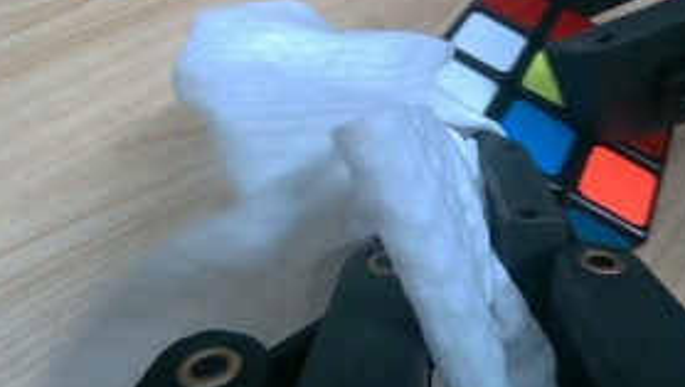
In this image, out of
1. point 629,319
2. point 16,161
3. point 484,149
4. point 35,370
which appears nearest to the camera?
point 629,319

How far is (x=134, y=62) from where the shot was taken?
0.17m

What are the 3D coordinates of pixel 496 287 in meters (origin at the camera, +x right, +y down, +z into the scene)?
(0.022, 0.014, 0.077)

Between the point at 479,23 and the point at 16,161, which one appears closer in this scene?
the point at 479,23

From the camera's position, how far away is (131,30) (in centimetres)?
17.7

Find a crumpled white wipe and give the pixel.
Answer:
(311, 97)

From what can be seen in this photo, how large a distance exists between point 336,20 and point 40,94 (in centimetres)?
9.4

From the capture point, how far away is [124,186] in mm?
150

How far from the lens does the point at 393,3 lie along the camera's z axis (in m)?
0.20

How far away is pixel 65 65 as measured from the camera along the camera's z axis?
16.7 cm

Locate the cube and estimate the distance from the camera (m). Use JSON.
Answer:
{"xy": [558, 124], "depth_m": 0.108}

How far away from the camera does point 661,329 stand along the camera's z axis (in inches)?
2.25

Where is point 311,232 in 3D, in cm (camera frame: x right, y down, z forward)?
(-0.6, 0.8, 10.6)

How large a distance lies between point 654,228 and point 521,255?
0.390 feet

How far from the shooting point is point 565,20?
10.9 centimetres

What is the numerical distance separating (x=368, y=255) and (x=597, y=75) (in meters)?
0.04

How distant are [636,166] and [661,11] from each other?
0.04 metres

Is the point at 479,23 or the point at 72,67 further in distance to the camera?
the point at 72,67

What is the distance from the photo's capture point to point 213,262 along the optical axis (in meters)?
0.14
